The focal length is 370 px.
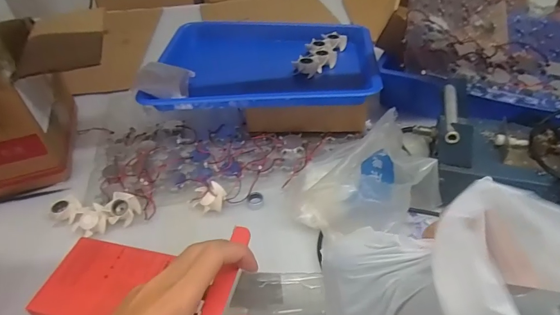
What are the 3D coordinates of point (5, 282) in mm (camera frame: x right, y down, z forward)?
(-333, 152, 453)

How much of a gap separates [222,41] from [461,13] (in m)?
0.398

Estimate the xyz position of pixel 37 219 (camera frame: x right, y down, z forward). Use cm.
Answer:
(-34.2, 8.7, 52.6)

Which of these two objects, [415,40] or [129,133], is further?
[129,133]

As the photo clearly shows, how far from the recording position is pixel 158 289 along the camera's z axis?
24.6 centimetres

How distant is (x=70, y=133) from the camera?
2.075 feet

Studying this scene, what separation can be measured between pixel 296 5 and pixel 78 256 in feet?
2.694

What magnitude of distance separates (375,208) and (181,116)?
379 millimetres

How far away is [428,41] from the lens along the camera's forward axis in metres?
0.539

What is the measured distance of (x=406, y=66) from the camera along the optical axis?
1.705ft

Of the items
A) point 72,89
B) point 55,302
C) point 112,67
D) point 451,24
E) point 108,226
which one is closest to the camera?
point 55,302

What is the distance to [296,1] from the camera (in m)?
0.995

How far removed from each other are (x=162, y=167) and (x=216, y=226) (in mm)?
136

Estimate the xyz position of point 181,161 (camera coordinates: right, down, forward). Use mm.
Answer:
(-152, 6, 574)

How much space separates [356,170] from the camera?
449 mm

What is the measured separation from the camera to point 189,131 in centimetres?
62.2

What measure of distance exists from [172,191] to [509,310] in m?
0.449

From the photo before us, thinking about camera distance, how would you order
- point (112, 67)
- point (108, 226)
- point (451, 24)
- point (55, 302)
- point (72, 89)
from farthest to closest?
point (112, 67) > point (72, 89) > point (451, 24) > point (108, 226) > point (55, 302)

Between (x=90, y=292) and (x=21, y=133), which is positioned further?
(x=21, y=133)

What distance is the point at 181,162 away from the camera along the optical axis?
0.572 m

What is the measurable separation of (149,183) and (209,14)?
61.4 centimetres

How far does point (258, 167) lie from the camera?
0.546m

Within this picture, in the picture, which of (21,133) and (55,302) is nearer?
(55,302)
